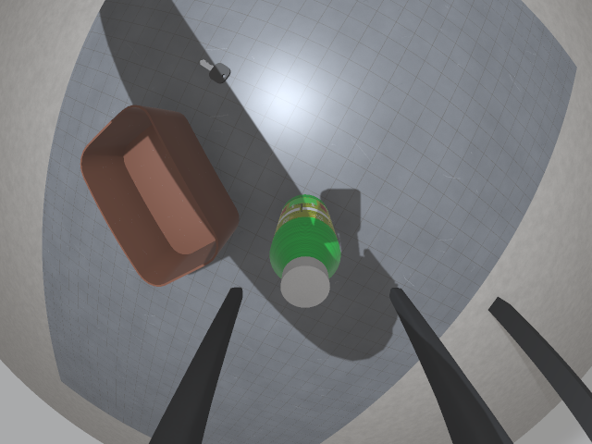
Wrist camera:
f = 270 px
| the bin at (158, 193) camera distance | 11.5 inches |
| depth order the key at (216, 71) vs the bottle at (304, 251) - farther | the key |
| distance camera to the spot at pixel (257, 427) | 17.2 inches |
